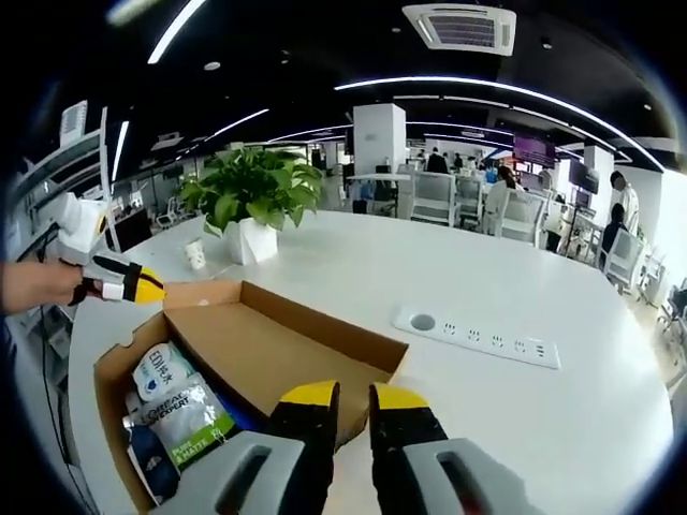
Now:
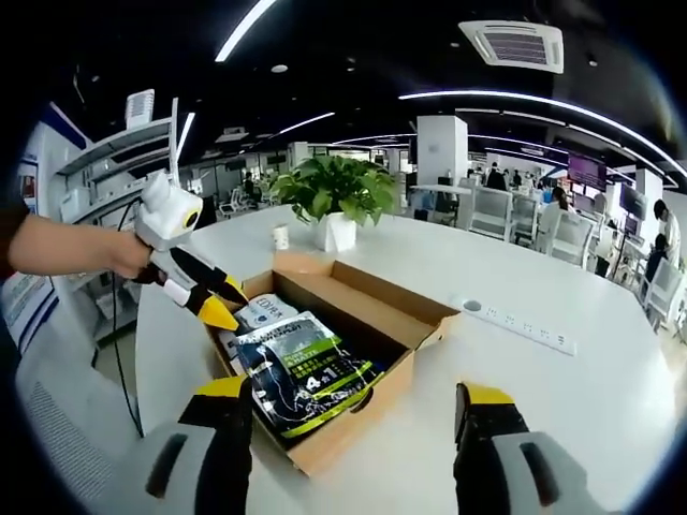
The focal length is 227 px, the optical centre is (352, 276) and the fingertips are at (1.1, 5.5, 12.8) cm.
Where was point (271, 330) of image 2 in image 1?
[157, 407]
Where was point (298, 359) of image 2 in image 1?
[187, 453]
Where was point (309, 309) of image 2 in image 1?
[200, 368]
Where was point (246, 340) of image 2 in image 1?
[134, 421]
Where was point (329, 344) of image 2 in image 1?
[218, 430]
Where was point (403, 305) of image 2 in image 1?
[329, 338]
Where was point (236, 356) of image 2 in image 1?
[131, 443]
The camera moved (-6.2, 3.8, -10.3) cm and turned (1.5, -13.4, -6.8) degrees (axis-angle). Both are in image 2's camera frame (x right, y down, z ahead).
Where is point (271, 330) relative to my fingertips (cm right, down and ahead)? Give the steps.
In image 1: (157, 407)
Lens distortion: too large to triangulate
Depth by eye ≈ 27.0 cm
Right of the camera ≈ -10.4 cm
Down from the camera ≈ 7.0 cm
Offset = (right, down, depth) - fingertips = (-10.4, 7.0, 27.0) - (1.1, 5.5, 12.8) = (-11.5, 1.5, 14.2) cm
Would closing now pinch that exact spot? no
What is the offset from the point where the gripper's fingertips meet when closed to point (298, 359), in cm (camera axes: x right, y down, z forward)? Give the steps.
In image 1: (187, 453)
Lens distortion: too large to triangulate
Depth by eye ≈ 22.7 cm
Right of the camera ≈ -5.9 cm
Down from the camera ≈ 8.9 cm
Offset = (right, down, depth) - fingertips = (-5.9, 8.9, 22.7) - (1.1, 5.5, 12.8) = (-7.0, 3.4, 9.9) cm
Would closing now pinch that exact spot? no
